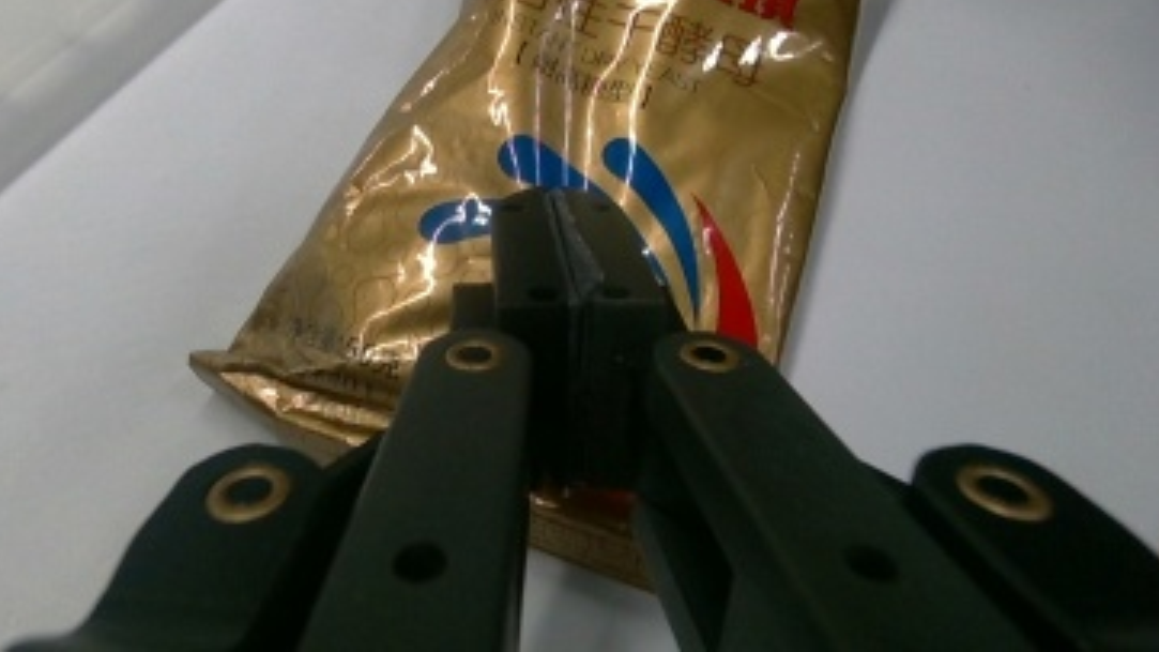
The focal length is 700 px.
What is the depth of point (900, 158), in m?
0.151
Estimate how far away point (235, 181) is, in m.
0.155
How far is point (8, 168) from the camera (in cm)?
15.9
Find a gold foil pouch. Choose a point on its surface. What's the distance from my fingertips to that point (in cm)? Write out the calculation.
Where the fingertips would meet: at (566, 279), depth ≈ 11.2 cm
Gold foil pouch: at (634, 75), depth ≈ 12.6 cm
Ahead = object depth − fingertip depth = 12.6 − 11.2 = 1.4 cm
Right of the fingertips ≈ 1.4 cm
Down from the fingertips ≈ -3.7 cm
Straight-line distance = √(ahead² + right² + down²) = √(1.4² + 1.4² + (-3.7)²) = 4.2 cm
